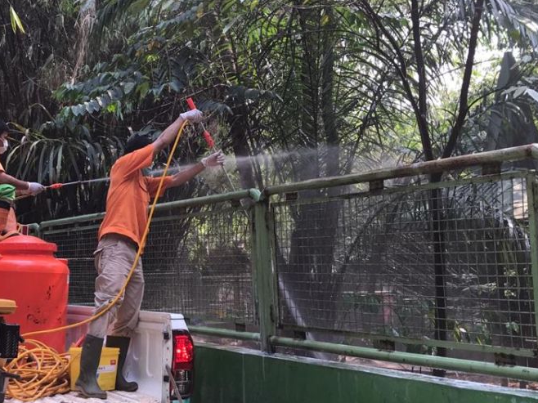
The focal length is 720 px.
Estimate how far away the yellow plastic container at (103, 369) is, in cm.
483.2
